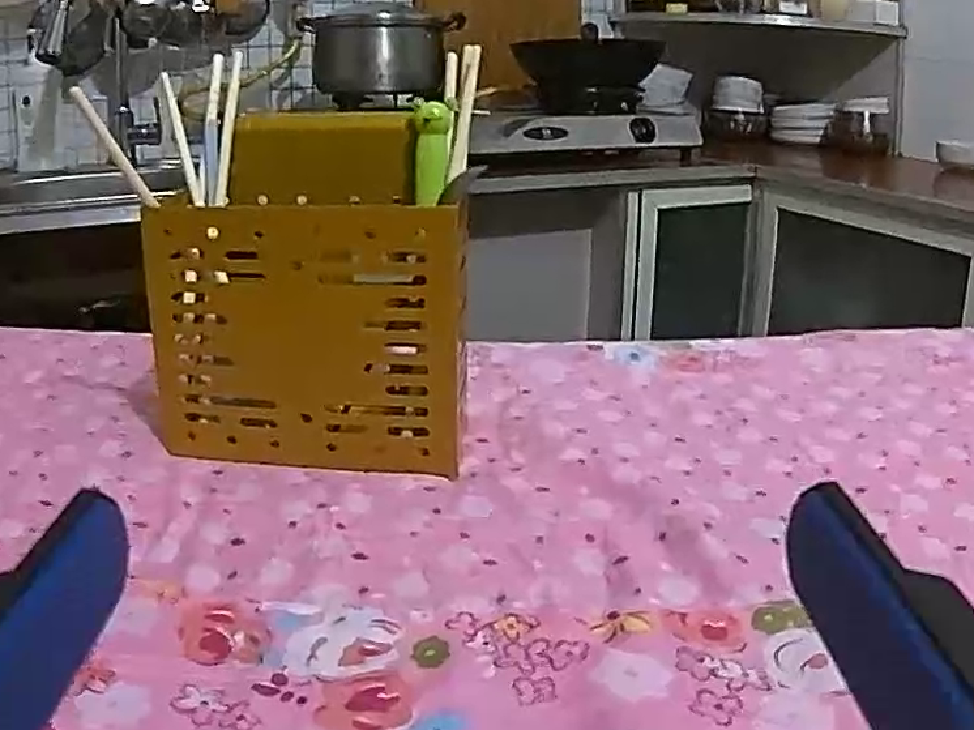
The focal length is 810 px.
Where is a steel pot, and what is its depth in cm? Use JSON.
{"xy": [380, 51], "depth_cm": 136.9}
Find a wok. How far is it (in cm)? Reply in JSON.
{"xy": [589, 64], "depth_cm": 150.7}
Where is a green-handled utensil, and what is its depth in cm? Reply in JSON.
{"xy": [432, 162], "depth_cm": 40.3}
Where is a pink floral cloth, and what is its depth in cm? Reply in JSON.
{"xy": [582, 639], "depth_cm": 25.3}
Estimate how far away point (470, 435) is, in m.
0.411
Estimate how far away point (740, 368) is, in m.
0.493
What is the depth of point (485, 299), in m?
1.388
